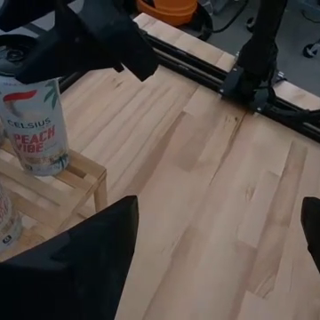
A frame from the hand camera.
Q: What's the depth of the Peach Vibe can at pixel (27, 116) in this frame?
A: Roughly 27.5 cm from the viewpoint.
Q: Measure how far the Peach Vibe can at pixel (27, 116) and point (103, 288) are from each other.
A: Looks like 23.4 cm.
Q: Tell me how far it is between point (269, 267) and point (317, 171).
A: Approximately 28.9 cm.
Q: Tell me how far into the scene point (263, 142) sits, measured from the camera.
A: Somewhere near 68.4 cm.
